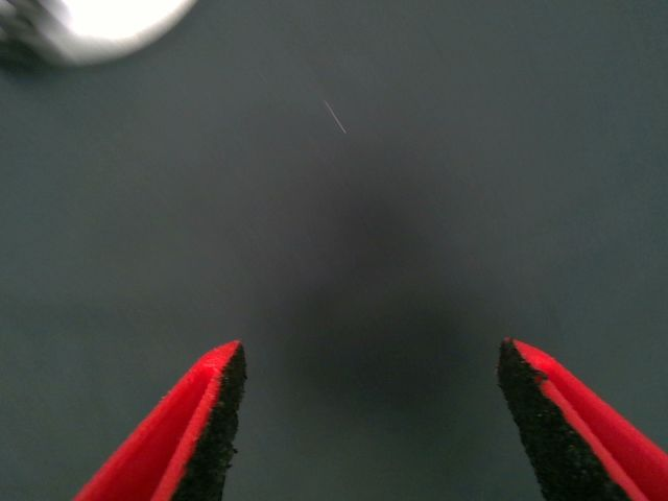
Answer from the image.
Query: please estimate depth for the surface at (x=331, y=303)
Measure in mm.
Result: 189 mm.
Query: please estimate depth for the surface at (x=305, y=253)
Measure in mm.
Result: 181 mm.
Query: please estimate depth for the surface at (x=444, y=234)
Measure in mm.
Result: 182 mm.
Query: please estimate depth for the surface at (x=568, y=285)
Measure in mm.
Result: 191 mm.
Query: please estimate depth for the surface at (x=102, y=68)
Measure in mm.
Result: 154 mm.
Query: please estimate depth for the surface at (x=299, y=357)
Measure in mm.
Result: 197 mm.
